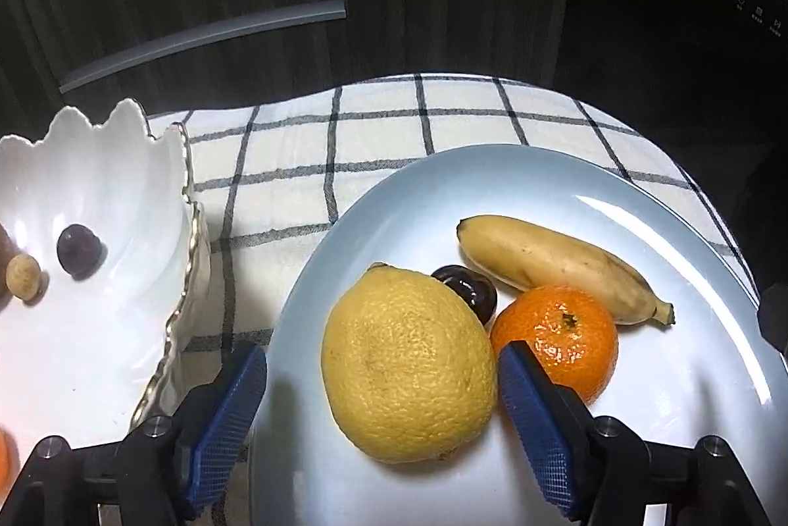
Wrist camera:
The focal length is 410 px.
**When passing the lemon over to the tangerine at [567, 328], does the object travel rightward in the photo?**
Yes.

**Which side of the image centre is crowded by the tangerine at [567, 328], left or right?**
Right.

